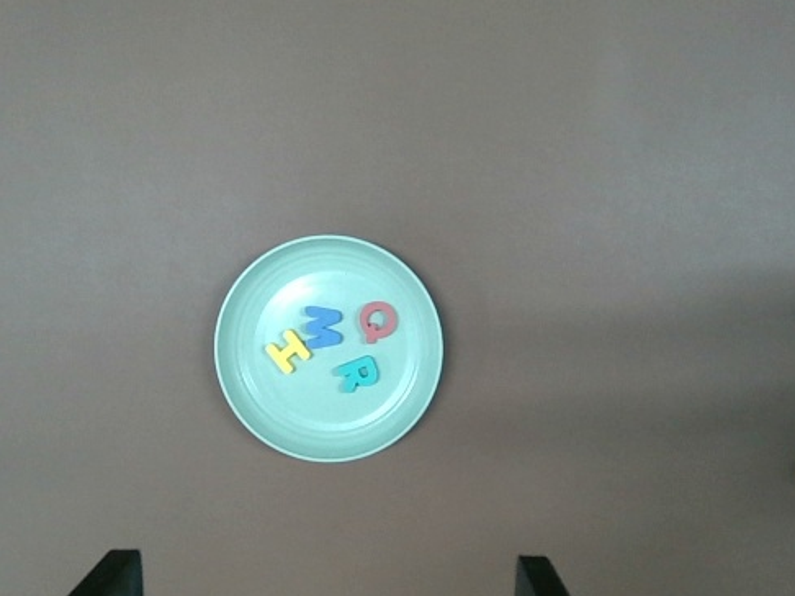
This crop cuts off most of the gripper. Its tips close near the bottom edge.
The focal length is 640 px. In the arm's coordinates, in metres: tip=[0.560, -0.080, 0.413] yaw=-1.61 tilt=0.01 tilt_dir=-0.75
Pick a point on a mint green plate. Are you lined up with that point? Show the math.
Mint green plate: at (352, 393)
Spot straight below the gripper: (356, 379)
Error right in the image ≈ -0.003 m
Error up in the image ≈ -0.013 m
Image right, in the arm's axes = (cos(yaw), sin(yaw)) = (cos(-1.61), sin(-1.61)) = (-0.039, -0.999)
Image up, in the arm's axes = (-sin(yaw), cos(yaw)) = (0.999, -0.039)
Move = error right · image right + error up · image up = -0.003 · (-0.039, -0.999) + (-0.013) · (0.999, -0.039) = (-0.013, 0.004) m
Target = tip + move = (0.560, -0.080) + (-0.013, 0.004) = (0.547, -0.076) m
Length of the move = √((-0.013)² + 0.004²) = 0.014 m
Lined up (within 0.02 m)? 0.014 < 0.02, so yes
